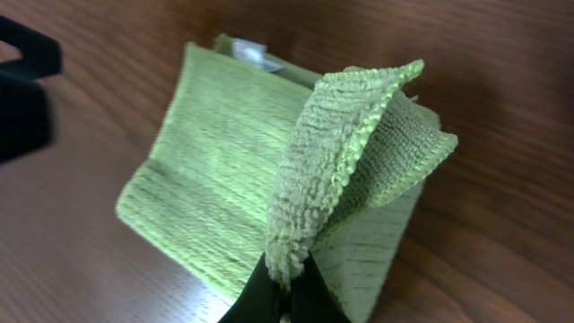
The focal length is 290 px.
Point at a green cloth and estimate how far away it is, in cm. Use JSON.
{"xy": [296, 155], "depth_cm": 9.4}
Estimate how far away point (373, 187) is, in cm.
12.1
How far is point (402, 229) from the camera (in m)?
0.169
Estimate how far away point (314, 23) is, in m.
0.202
